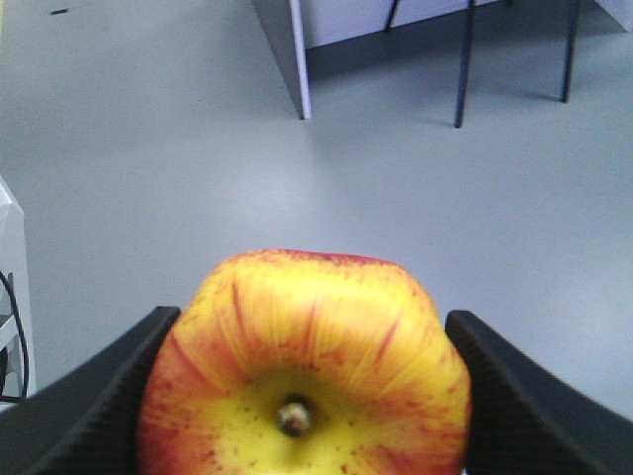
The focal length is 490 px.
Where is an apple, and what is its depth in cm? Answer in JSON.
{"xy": [307, 363], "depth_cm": 9.8}
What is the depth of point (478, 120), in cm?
154.3
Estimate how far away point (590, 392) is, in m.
1.092
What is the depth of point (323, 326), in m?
0.098
